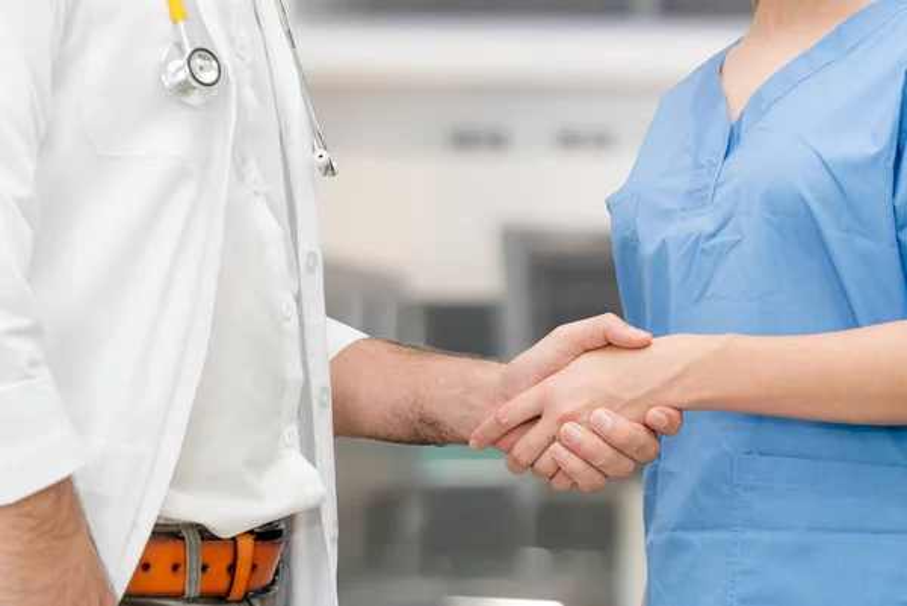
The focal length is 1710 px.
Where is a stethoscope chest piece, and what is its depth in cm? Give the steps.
Position in the image: (191, 74)
Edge pixels: (167, 50), (213, 97)
Apparent size = √((213 - 167)² + (97 - 50)²) = 66 px
Physical size ≈ 4.4 cm
Distance from the camera = focal length × physical size / apparent size = 1710 × 4.4 / 66 = 114.0 cm
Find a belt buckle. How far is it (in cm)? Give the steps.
Position in the image: (271, 535)
Edge pixels: (266, 596), (274, 522)
Apparent size = √((274 - 266)² + (596 - 522)²) = 74 px
Physical size ≈ 5.4 cm
Distance from the camera = focal length × physical size / apparent size = 1710 × 5.4 / 74 = 124.8 cm
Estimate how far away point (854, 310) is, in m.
1.238
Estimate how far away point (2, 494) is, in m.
1.000
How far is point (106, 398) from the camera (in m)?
1.114
